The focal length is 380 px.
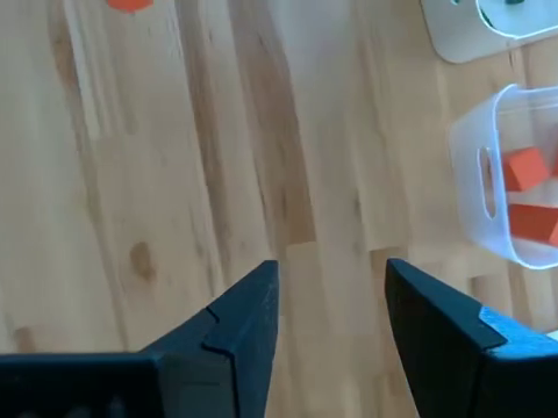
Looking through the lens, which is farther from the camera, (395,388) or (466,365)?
(395,388)

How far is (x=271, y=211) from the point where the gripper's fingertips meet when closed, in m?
0.229

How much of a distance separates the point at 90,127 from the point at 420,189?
0.295 m

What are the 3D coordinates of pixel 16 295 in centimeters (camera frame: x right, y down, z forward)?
(-21.7, 7.2, 32.2)

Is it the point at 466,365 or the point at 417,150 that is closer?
the point at 466,365

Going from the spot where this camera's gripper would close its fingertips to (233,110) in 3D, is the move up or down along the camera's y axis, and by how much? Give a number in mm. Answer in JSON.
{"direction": "up", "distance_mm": 104}

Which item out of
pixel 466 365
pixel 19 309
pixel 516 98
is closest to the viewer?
pixel 466 365

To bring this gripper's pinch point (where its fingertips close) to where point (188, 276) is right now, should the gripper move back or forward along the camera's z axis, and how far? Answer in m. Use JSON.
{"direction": "forward", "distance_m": 0.224}

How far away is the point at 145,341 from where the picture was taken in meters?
0.331

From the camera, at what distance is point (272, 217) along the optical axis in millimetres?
336

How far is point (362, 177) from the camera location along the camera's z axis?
341 millimetres

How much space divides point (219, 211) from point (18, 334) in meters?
0.194

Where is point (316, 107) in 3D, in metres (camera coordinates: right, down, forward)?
(0.034, -0.091, 0.336)

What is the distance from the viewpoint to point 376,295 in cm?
34.5

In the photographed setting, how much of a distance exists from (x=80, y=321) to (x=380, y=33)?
1.197 feet

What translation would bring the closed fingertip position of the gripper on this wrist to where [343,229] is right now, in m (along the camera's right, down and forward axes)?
(0.042, 0.000, 0.233)

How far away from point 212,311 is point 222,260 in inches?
10.37

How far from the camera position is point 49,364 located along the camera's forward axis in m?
0.037

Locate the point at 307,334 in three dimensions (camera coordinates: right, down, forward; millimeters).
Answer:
(26, 115, 341)

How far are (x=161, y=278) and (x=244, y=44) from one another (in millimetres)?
215

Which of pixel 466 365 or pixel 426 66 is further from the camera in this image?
pixel 426 66

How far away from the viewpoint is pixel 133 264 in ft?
1.077

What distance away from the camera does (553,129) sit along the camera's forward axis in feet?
1.146

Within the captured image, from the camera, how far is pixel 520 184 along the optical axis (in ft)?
1.032

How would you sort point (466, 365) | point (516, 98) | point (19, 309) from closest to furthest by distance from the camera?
point (466, 365) < point (19, 309) < point (516, 98)

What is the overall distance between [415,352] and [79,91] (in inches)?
13.22

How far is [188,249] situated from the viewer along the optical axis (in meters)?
0.331
